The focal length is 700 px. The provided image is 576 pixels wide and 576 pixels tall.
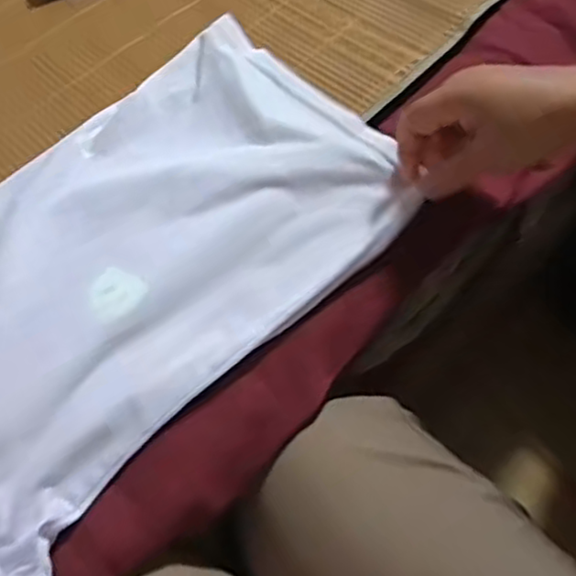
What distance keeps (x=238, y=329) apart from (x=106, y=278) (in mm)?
99

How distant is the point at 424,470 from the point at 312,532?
85 millimetres

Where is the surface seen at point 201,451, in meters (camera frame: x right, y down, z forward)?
(-0.057, 0.102, 0.472)

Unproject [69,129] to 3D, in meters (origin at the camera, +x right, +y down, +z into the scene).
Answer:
(-0.188, -0.136, 0.573)

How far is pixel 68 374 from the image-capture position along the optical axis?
45.9 centimetres

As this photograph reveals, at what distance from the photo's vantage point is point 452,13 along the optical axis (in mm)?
606

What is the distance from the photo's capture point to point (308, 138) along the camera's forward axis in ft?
1.75

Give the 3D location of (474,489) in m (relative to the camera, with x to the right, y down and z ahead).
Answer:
(0.122, 0.129, 0.517)

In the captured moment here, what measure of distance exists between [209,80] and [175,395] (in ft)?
0.86

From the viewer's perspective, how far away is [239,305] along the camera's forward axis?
49.1 centimetres

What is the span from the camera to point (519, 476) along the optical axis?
90.6 cm

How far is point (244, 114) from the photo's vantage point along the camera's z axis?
54.9 centimetres

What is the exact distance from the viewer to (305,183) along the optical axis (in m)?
0.52

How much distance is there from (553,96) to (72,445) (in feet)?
1.20

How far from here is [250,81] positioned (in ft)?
1.85

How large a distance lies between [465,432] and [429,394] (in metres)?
0.06

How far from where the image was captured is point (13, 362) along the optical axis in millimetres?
460

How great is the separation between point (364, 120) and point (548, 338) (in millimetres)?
389
